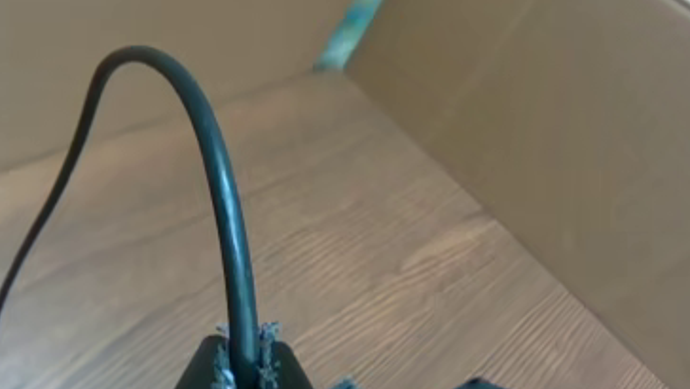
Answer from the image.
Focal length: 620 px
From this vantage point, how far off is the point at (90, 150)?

79.7 centimetres

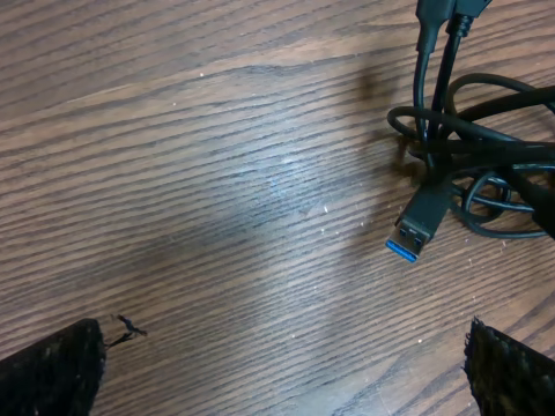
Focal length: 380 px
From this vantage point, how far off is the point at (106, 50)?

17.7 centimetres

